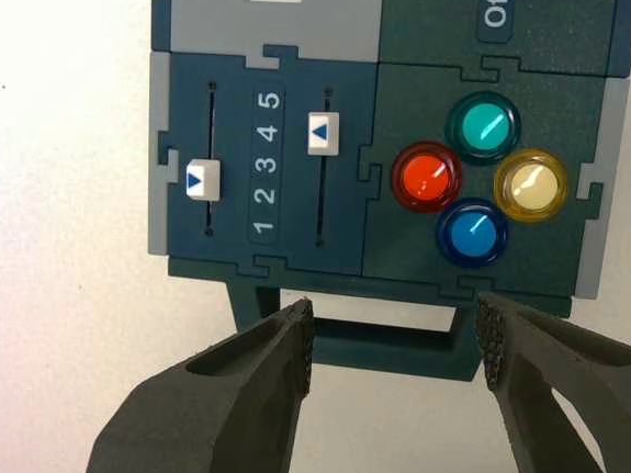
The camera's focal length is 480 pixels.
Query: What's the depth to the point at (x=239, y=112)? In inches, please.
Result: roughly 8.9in
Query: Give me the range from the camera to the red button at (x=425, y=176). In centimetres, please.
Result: roughly 20.4cm
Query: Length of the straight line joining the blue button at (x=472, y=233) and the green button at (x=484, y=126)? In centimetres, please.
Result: roughly 4.6cm
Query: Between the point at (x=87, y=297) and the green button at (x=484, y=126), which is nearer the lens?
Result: the green button at (x=484, y=126)
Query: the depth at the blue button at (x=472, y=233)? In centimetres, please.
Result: roughly 20.3cm
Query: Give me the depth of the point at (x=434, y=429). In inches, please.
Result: roughly 12.6in
